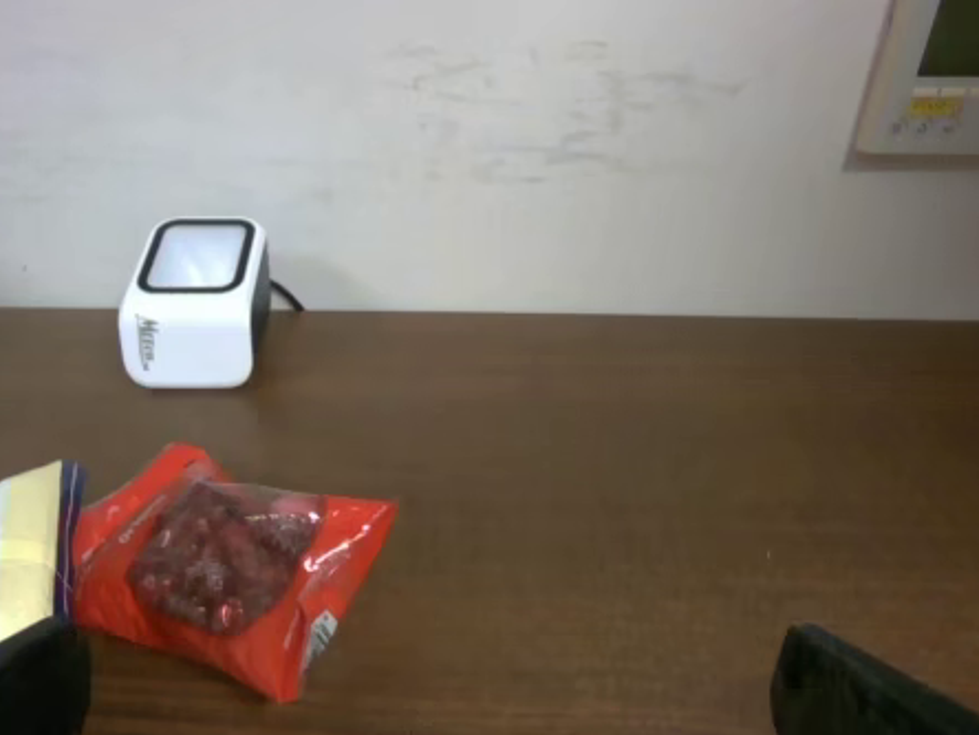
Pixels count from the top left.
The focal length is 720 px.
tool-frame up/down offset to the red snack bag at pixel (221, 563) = down: 113 millimetres
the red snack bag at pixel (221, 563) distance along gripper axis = 165 millimetres
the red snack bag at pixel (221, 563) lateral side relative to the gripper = left
